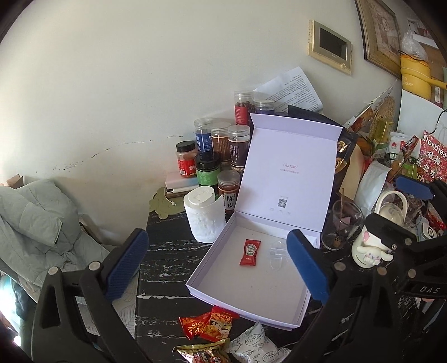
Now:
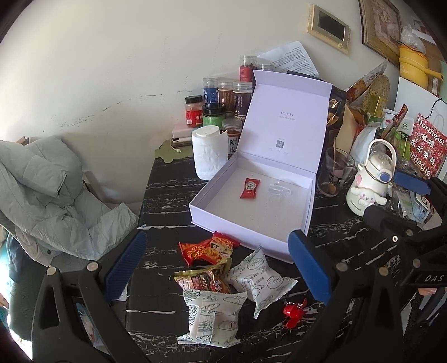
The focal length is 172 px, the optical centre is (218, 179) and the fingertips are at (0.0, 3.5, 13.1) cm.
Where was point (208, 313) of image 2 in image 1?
out of view
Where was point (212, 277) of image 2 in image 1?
[212, 355]
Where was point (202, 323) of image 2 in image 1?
out of view
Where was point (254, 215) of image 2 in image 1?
[254, 286]
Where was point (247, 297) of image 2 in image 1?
out of view
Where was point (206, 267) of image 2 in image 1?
[206, 344]
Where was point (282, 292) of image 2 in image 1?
[276, 361]
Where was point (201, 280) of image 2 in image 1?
[202, 356]
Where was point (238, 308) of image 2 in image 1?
out of view
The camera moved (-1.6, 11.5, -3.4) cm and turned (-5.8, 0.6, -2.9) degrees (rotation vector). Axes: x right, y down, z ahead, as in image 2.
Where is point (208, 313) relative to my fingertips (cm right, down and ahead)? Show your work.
Match in image 1: out of view, so can't triangulate
Depth by eye ≈ 17.2 cm
Right of the camera ≈ -1.2 cm
Down from the camera ≈ 17.4 cm
From the fingertips = (right, down, depth) − fingertips = (-1.2, 17.4, 17.2) − (0.0, 3.5, 13.1) = (-1.2, 13.9, 4.1) cm
Between the fingers? no
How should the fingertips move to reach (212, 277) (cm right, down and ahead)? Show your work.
Match in image 1: (212, 355)
Lens distortion: too large to triangulate
Depth by eye ≈ 21.8 cm
Right of the camera ≈ -0.8 cm
Down from the camera ≈ 14.3 cm
From the fingertips = (right, down, depth) − fingertips = (-0.8, 14.3, 21.8) − (0.0, 3.5, 13.1) = (-0.8, 10.8, 8.7) cm
Between the fingers? no
